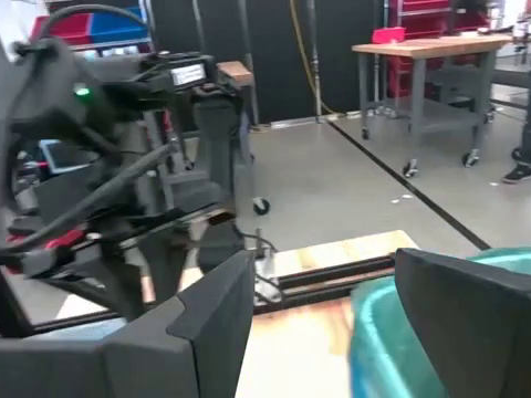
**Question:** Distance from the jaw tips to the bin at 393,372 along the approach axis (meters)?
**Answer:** 0.058 m

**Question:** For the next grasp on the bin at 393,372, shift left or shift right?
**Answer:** Right

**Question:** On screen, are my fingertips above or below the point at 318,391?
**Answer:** Above

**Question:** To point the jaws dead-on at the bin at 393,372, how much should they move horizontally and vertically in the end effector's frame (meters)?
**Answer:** Right 0.047 m, then down 0.104 m

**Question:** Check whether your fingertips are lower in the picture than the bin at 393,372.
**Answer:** No

